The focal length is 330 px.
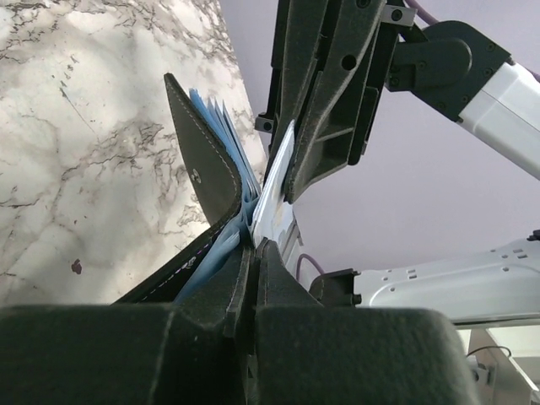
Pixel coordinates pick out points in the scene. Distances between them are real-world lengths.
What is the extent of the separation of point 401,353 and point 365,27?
180 mm

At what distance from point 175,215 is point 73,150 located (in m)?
0.117

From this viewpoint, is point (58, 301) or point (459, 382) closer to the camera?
point (459, 382)

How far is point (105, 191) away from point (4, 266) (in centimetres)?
8.8

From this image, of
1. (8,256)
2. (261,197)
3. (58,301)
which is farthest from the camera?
(58,301)

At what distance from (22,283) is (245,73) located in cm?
52.0

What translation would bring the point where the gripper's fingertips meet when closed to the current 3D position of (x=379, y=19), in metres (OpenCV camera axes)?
(0.065, -0.121, 0.030)

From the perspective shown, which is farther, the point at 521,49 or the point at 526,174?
the point at 526,174

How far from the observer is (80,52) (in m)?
0.251

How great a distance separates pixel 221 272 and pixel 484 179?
24.73 inches

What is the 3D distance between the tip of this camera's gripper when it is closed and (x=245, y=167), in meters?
0.037

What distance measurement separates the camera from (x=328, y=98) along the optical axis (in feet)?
0.554

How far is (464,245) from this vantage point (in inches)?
25.31

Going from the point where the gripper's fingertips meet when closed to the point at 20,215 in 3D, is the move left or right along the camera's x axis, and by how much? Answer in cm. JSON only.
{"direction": "left", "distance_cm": 13.9}

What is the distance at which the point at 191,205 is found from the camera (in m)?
0.360

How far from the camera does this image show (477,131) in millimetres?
264

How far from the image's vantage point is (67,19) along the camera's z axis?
9.67 inches

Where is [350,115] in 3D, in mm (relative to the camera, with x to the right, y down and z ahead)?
(48, -56, 202)

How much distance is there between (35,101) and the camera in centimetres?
21.0

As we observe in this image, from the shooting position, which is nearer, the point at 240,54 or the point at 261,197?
the point at 261,197

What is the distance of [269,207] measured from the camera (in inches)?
5.55

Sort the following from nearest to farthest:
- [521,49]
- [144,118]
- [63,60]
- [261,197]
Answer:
[261,197], [63,60], [144,118], [521,49]

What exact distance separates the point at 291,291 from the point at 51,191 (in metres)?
0.192

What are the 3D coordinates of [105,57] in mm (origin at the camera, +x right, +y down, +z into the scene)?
(-141, -125, 276)

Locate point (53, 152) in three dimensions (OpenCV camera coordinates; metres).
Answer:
(-0.144, -0.036, 0.216)

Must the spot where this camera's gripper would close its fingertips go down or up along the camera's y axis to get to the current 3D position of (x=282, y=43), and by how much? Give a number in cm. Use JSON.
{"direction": "up", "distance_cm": 11.6}

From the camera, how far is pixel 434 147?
0.588 m
